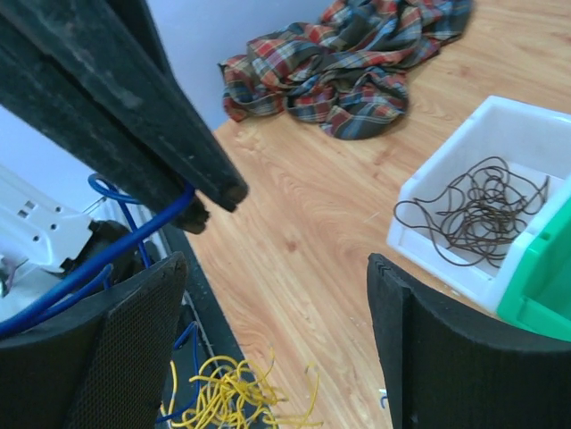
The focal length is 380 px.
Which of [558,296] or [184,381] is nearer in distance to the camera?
[558,296]

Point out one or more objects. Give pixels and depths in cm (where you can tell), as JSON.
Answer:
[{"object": "white bin", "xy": [440, 255], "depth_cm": 34.6}, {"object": "blue cable", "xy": [110, 248]}]

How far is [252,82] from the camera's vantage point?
62.2 cm

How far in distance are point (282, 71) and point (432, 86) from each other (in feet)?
0.742

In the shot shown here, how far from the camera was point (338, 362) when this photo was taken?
37.4 cm

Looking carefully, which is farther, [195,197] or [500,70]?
[500,70]

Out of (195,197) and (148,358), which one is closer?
(195,197)

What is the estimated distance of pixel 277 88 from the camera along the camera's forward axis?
0.610 m

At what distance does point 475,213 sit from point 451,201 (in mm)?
27

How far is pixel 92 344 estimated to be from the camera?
0.262 ft

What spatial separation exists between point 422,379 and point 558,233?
0.259m

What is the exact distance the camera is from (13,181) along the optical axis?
14.19 inches

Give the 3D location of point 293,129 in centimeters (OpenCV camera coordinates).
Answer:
(1.3, -13.9, 62.5)

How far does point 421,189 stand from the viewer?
1.204 feet

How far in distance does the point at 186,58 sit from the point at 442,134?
1.477 feet

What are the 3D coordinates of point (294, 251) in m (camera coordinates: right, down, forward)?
(0.012, 0.046, 0.477)

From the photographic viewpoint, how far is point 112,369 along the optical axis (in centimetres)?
8.9

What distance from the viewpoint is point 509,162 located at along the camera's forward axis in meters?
0.408
